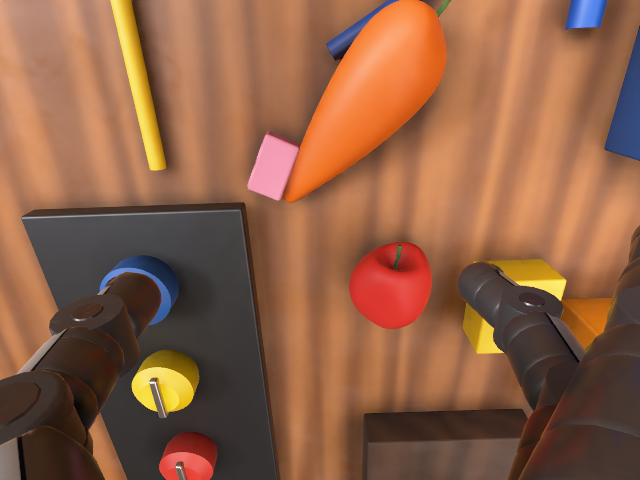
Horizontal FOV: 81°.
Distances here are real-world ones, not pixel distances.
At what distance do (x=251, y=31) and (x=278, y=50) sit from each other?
1.7 centimetres

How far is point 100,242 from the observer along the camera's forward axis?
243 millimetres

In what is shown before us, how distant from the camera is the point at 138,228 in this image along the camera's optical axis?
238mm

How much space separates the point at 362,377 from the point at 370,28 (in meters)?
0.255

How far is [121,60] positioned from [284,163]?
0.106 m

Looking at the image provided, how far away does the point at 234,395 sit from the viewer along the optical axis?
0.302 metres

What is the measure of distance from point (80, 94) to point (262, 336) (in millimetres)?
201

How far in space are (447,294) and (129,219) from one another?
225mm

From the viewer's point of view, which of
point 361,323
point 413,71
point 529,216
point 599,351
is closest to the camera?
point 599,351

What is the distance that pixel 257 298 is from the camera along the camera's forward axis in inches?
10.88

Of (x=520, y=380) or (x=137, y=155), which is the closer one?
(x=520, y=380)

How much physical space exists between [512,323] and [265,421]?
267 mm

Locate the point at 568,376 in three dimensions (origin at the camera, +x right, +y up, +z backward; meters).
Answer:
(0.054, -0.030, -0.082)

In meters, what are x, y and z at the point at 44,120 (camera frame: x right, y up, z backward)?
(-0.164, 0.071, -0.223)

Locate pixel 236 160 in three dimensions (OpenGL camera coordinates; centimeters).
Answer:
(-5.2, 5.0, -23.4)

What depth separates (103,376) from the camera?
96mm

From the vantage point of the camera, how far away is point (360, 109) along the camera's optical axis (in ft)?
0.610

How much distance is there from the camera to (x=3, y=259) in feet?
0.863

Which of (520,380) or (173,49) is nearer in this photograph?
(520,380)

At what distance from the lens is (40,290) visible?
274 mm

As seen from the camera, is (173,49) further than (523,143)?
No

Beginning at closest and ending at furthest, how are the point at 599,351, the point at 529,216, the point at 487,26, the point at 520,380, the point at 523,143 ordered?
1. the point at 599,351
2. the point at 520,380
3. the point at 487,26
4. the point at 523,143
5. the point at 529,216

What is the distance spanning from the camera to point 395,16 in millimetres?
167
